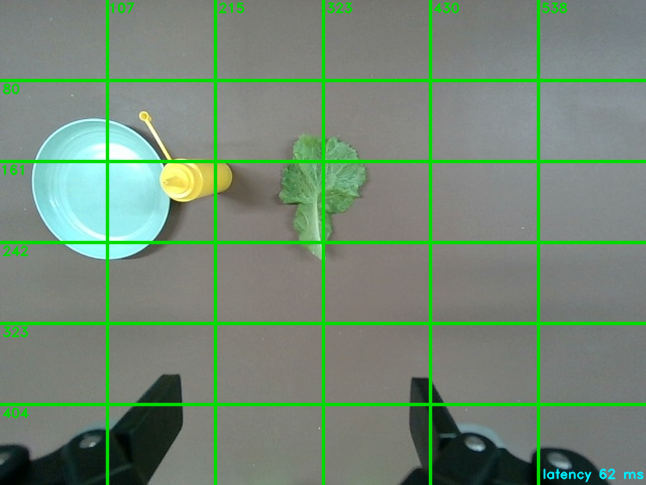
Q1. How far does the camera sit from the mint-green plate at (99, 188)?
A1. 57 centimeters

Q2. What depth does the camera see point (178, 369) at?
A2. 63 centimeters

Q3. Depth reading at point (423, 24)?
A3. 52 centimeters

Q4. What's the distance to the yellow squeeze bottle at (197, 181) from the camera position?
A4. 43 centimeters

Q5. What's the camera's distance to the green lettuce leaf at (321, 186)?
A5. 55 centimeters

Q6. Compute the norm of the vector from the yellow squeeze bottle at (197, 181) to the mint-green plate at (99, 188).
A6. 24 centimeters

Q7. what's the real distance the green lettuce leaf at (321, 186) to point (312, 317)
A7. 20 centimeters

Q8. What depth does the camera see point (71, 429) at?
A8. 65 centimeters

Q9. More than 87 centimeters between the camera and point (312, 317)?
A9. No

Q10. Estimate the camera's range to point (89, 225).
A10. 58 centimeters

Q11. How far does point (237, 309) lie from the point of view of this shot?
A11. 61 centimeters

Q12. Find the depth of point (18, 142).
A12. 57 centimeters

